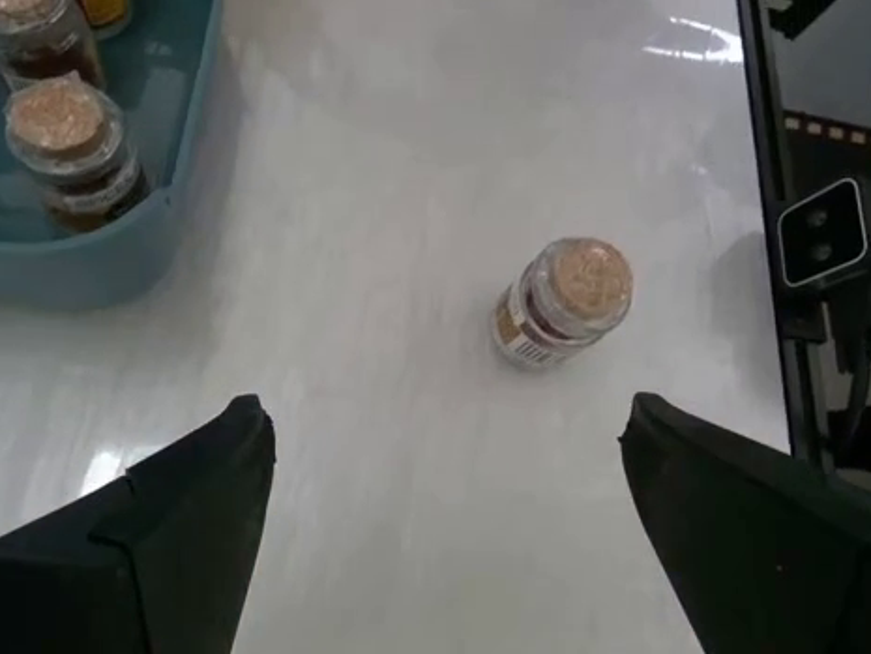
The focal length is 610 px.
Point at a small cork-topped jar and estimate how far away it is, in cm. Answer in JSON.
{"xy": [68, 139], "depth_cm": 19.4}
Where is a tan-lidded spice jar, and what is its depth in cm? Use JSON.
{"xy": [566, 300], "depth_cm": 21.5}
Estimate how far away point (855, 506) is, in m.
0.065
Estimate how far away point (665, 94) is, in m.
0.328
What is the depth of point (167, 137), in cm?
26.4
